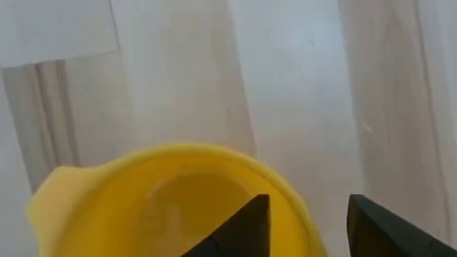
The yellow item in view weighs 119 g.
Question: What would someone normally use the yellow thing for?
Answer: It is normally used for holding drinks or other liquids.

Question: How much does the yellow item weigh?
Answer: 119 g

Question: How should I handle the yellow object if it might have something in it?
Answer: Keep it upright and grip it gently so that nothing spills.

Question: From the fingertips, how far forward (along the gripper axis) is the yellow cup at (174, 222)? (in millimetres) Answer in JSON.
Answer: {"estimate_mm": 14}

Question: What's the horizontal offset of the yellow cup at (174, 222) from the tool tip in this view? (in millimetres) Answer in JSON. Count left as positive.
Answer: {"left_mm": 49}

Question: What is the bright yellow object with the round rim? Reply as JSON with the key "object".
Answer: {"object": "cup"}

